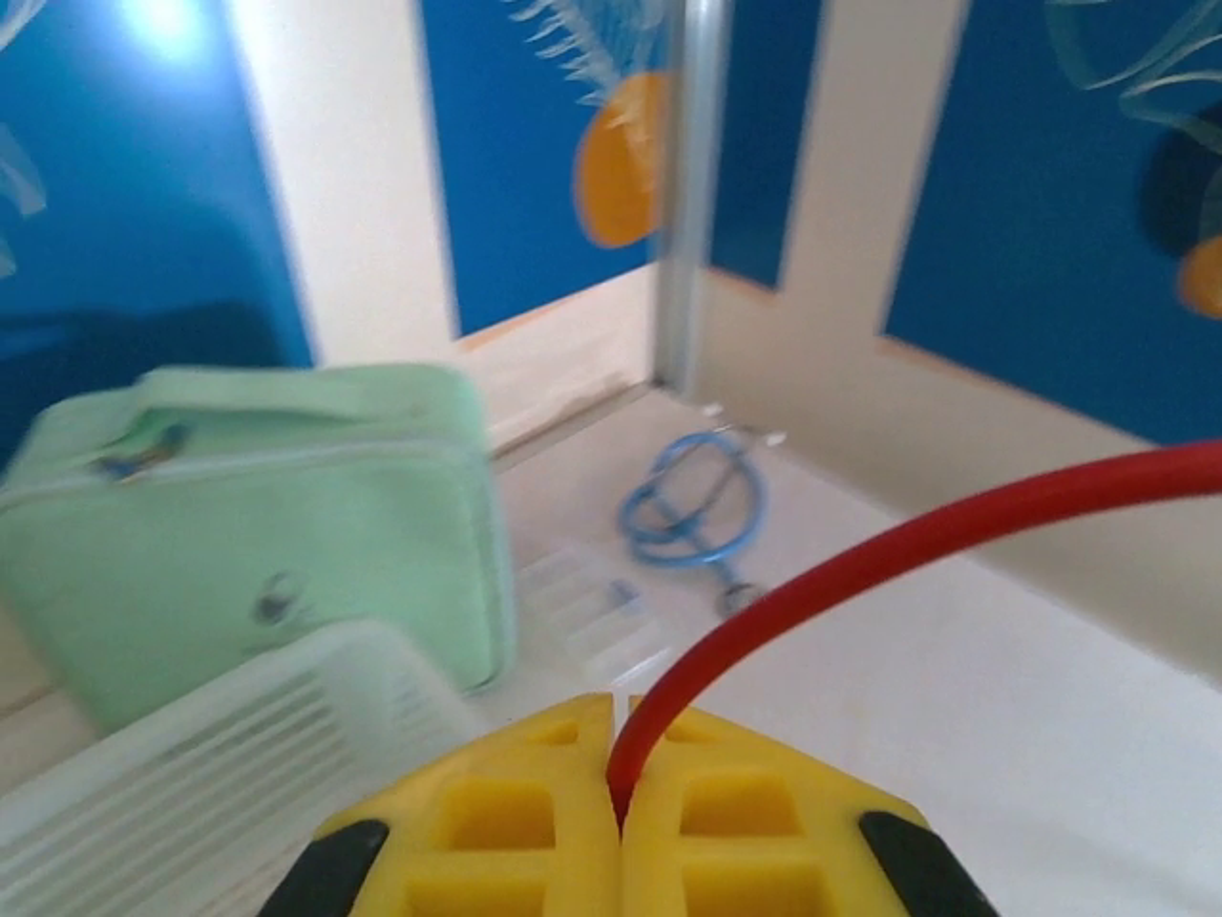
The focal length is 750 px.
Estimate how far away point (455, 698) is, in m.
0.404
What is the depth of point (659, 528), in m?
0.660
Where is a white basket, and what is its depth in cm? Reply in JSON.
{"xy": [188, 810], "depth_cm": 40.2}
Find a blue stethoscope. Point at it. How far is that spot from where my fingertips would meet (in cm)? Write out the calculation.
Where the fingertips would meet: pixel (624, 737), depth ≈ 9.4 cm
Blue stethoscope: pixel (655, 543), depth ≈ 64.3 cm
Ahead = object depth - fingertip depth = 64.3 - 9.4 = 54.9 cm
Right of the fingertips ≈ 3.6 cm
Down from the fingertips ≈ 3.9 cm
Straight-line distance = √(ahead² + right² + down²) = √(54.9² + 3.6² + 3.9²) = 55.2 cm
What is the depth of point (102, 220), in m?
0.438
